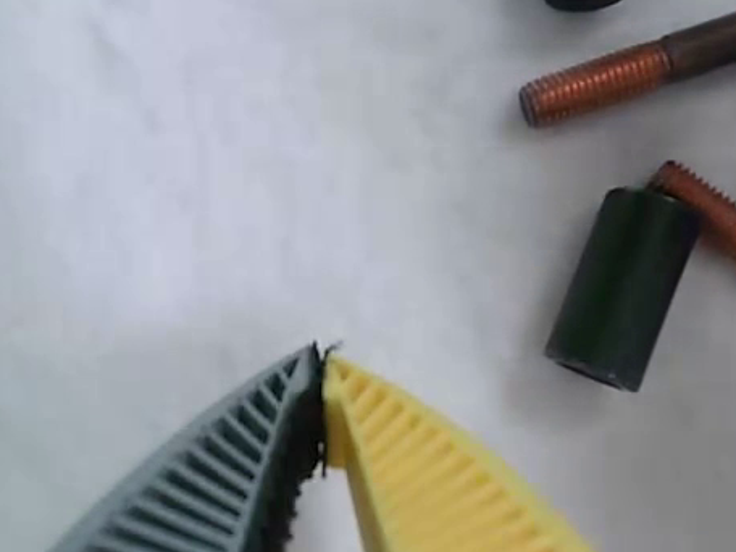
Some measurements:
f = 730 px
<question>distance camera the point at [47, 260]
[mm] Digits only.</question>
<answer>152</answer>
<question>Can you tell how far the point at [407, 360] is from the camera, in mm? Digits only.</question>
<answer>146</answer>
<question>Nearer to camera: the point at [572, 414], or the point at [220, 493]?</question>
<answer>point at [220, 493]</answer>
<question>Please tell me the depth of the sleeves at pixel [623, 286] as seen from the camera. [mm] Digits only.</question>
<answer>134</answer>
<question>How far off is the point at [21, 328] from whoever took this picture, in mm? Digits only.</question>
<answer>150</answer>
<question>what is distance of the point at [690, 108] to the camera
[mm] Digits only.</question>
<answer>152</answer>
